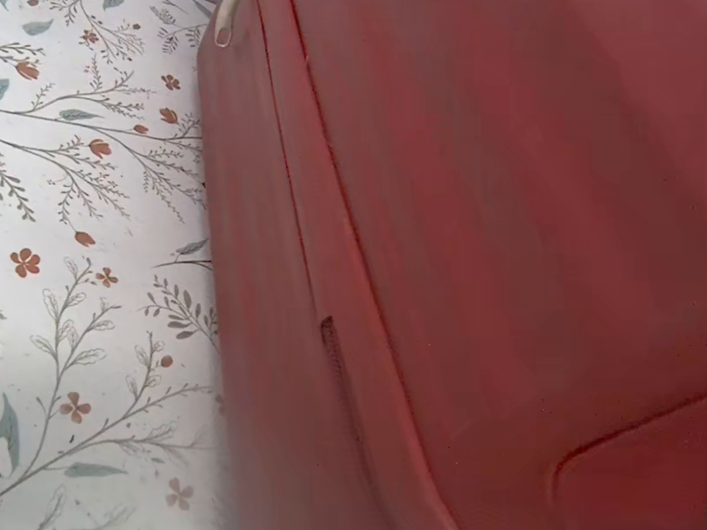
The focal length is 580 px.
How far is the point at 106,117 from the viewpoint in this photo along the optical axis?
365 millimetres

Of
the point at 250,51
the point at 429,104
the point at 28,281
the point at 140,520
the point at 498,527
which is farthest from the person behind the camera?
the point at 250,51

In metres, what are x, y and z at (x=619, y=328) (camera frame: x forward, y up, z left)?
(0.141, -0.012, -0.051)

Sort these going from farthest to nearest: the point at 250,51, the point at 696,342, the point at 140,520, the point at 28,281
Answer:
the point at 250,51 → the point at 28,281 → the point at 140,520 → the point at 696,342

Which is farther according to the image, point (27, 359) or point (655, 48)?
point (27, 359)

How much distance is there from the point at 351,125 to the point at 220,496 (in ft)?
0.57

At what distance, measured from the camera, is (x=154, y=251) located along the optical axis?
33.2 centimetres

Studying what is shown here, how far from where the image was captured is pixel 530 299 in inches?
6.17

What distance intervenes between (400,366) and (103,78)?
31.7 cm

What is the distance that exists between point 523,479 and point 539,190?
0.07 meters

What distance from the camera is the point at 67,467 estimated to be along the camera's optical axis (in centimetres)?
23.8

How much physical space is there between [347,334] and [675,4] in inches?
4.62

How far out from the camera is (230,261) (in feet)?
1.06

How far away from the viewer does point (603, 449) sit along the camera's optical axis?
0.460 ft

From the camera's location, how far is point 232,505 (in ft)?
0.92

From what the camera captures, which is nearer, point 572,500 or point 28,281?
point 572,500

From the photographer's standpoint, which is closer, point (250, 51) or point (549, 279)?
point (549, 279)

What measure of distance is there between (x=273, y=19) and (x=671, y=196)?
0.726 ft

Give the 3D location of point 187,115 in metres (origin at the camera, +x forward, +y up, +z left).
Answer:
(0.415, 0.104, 0.124)

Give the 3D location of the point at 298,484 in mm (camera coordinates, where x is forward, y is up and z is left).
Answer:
(225, -77, 23)

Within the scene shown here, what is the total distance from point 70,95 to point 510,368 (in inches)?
12.92

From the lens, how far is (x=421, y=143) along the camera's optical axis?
0.644 ft

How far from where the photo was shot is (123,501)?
0.25 meters
